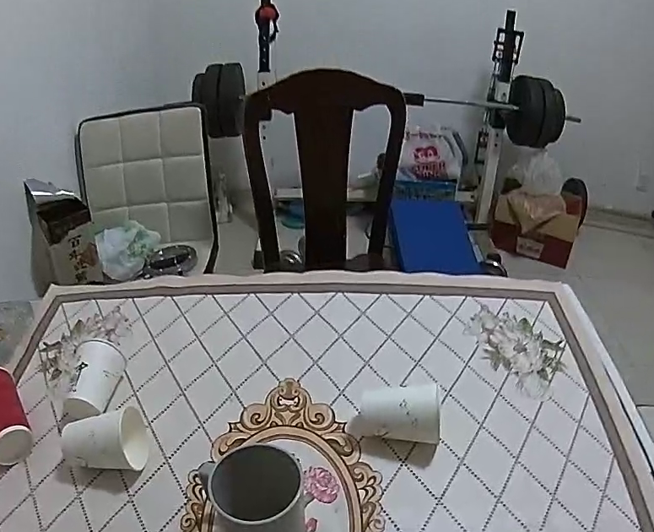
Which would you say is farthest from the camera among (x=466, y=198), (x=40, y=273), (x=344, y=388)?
(x=466, y=198)

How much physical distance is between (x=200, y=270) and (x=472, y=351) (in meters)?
0.949

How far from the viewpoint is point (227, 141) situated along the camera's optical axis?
7.723 ft

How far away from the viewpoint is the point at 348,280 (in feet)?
2.816

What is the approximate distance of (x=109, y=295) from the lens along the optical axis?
0.842 metres

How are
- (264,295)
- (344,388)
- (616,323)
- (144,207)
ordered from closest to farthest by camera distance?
(344,388) → (264,295) → (144,207) → (616,323)

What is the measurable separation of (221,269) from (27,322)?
1460 mm

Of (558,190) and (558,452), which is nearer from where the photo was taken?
(558,452)

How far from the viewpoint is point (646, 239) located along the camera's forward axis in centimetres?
273.4

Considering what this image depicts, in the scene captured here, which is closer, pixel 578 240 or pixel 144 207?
pixel 144 207

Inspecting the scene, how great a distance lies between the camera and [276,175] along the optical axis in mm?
2634

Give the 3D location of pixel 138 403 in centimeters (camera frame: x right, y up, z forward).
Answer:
(-25.0, -17.0, 63.7)

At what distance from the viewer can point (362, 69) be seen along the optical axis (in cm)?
235.3

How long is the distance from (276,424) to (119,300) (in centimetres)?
39.0

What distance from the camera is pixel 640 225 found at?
2.803m

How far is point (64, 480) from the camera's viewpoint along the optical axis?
1.741 ft

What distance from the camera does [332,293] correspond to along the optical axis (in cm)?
83.1

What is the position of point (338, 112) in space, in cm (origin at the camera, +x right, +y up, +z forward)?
(2.8, 41.8, 136.7)

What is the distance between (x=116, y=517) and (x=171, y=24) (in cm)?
224.6

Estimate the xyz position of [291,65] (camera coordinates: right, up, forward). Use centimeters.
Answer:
(-16.9, 95.8, 232.7)

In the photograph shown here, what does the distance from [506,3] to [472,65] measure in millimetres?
369

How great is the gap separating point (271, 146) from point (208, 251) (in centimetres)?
114.4

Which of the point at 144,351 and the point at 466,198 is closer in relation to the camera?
the point at 144,351
